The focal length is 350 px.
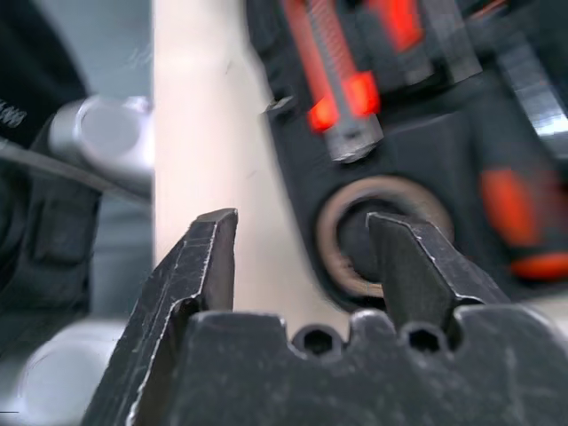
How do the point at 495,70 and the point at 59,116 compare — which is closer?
the point at 495,70

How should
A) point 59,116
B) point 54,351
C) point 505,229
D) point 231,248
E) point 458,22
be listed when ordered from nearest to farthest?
point 231,248
point 505,229
point 458,22
point 54,351
point 59,116

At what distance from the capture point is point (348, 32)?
0.187 metres

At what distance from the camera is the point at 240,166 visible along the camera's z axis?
0.642ft

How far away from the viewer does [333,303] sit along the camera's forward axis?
140mm

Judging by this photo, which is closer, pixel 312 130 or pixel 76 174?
pixel 312 130

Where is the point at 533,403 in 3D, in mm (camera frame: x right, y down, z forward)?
(35, 27, 48)

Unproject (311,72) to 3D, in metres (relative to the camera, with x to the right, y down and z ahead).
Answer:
(0.016, -0.072, 0.182)

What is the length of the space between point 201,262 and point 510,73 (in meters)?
0.173

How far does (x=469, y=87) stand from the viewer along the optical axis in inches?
6.43

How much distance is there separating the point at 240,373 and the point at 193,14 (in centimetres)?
24.9

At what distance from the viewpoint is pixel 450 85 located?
17.0 cm

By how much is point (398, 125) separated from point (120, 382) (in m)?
0.153

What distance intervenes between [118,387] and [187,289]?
2.0 cm

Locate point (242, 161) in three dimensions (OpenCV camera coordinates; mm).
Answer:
(-21, -27, 196)

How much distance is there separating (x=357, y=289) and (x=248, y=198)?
0.078m

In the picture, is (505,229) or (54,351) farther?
(54,351)

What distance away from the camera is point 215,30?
0.754ft

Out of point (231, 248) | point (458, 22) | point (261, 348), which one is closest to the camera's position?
point (261, 348)

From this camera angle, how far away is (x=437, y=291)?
0.068 metres

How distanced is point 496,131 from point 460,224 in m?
0.046

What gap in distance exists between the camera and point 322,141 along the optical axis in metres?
0.168

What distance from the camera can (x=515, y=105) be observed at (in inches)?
6.33
